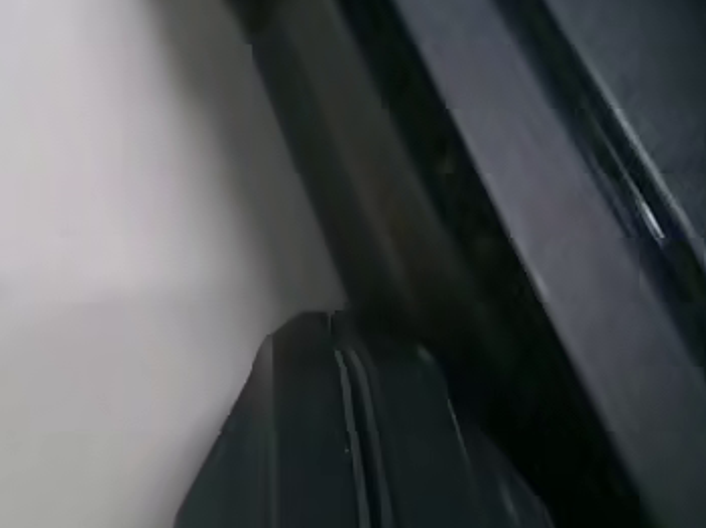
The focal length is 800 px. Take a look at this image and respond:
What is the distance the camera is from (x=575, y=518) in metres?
0.067

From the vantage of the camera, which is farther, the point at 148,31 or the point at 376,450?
the point at 148,31

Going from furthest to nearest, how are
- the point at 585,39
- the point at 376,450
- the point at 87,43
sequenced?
the point at 87,43 > the point at 585,39 > the point at 376,450

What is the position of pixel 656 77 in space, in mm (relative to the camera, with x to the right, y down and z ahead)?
(32, -20, 88)

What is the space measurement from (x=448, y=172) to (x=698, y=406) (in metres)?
0.029

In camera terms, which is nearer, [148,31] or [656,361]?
[656,361]

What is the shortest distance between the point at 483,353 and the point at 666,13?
47 mm

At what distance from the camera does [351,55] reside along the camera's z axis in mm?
86

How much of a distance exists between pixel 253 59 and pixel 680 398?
0.074 m

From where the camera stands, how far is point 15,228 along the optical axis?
9.7 centimetres

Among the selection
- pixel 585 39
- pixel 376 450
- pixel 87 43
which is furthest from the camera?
pixel 87 43

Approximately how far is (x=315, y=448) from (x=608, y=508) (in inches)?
0.94

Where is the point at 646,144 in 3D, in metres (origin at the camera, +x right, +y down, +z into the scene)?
(0.029, -0.012, 0.083)

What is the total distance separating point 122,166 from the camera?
106 mm

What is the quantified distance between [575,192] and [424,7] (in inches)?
1.00

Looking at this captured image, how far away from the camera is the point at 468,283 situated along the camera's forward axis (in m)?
0.074

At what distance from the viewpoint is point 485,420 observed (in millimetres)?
73

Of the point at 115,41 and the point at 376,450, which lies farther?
the point at 115,41

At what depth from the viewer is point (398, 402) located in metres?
0.070

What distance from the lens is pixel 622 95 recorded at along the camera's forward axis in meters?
0.085

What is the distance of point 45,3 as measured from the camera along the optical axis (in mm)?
114

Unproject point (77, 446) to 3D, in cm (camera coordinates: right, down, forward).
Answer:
(-3.1, 2.1, 8.7)
